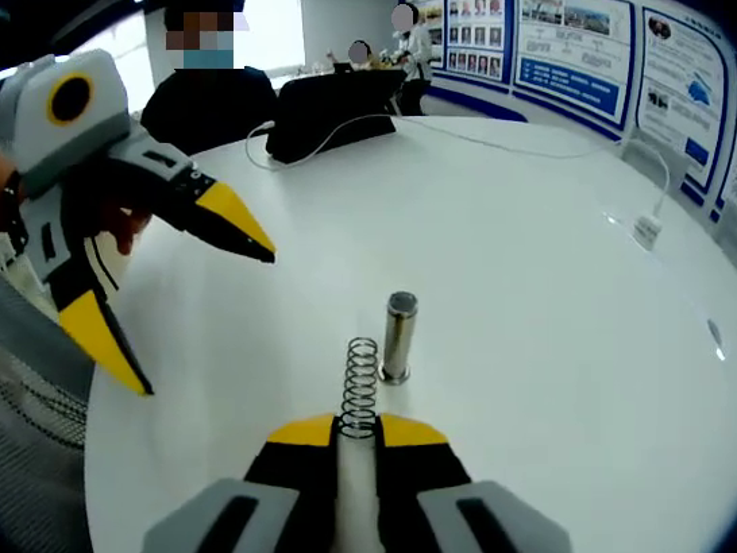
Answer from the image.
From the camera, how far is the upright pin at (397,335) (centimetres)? It's 11.1 cm away.
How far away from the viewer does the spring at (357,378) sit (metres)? It's about 0.141 m away.
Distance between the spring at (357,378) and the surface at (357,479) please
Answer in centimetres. Somewhere around 5.3 cm.
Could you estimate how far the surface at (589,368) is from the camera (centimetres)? Around 13.5 cm.
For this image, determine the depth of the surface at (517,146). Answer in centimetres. Roughly 45.4 cm from the viewpoint.
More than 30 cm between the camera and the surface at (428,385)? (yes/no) no
